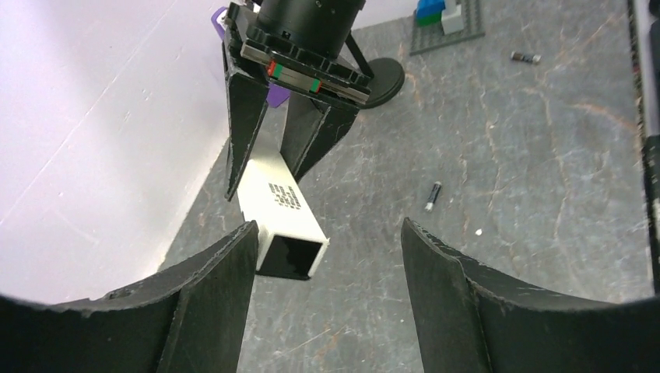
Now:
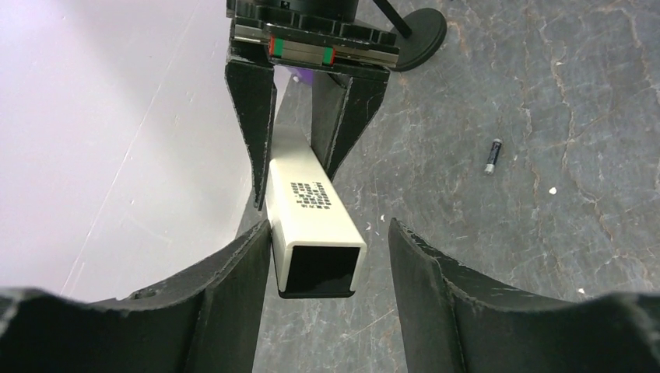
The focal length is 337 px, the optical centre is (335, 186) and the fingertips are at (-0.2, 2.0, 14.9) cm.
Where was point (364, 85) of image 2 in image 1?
[338, 114]
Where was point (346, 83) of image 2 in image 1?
[324, 109]
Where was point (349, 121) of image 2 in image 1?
[320, 140]
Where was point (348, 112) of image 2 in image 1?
[321, 132]
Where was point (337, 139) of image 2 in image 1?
[307, 153]
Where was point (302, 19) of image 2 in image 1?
[299, 52]
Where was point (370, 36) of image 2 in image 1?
[349, 75]
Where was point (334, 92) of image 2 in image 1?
[311, 114]
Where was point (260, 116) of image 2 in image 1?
[249, 122]
